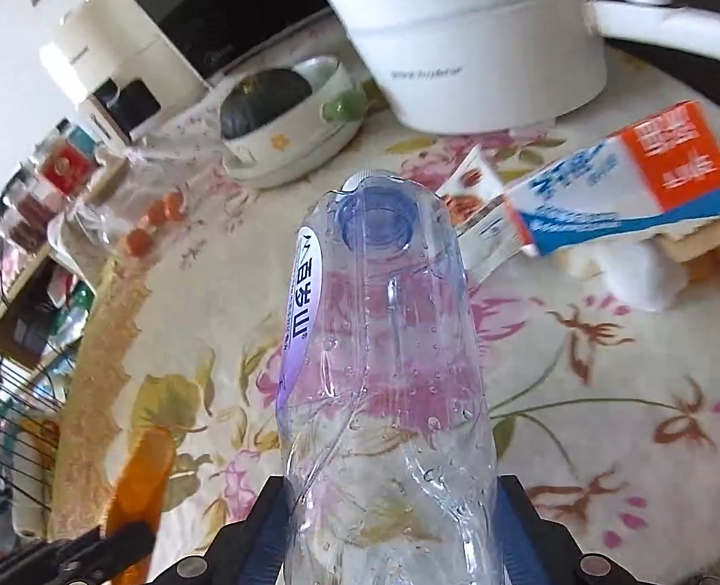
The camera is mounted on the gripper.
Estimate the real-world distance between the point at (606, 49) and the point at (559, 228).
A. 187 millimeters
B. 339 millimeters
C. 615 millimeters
B. 339 millimeters
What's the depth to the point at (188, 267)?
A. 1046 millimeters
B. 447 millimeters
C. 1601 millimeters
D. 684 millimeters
B. 447 millimeters
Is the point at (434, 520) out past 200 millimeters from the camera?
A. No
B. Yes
A. No
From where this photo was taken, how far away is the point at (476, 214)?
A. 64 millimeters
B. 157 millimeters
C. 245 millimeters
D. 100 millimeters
C. 245 millimeters
